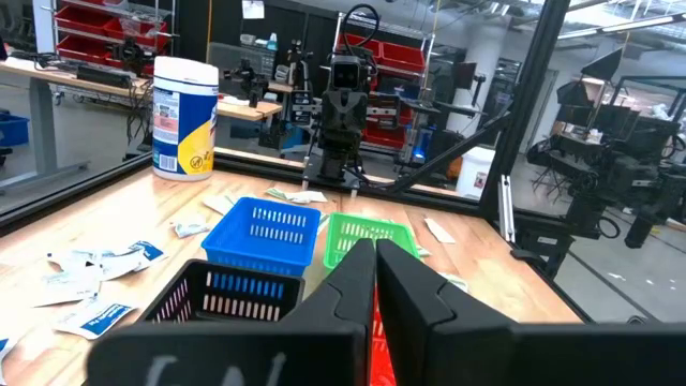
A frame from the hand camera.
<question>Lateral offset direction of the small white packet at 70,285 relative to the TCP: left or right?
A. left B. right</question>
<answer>A. left</answer>
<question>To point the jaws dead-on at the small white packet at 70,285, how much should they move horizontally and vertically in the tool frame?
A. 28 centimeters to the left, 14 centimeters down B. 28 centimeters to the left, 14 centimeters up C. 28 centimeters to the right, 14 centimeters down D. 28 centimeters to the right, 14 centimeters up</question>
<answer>A. 28 centimeters to the left, 14 centimeters down</answer>
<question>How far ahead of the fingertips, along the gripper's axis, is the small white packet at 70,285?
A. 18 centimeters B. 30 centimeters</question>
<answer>A. 18 centimeters</answer>
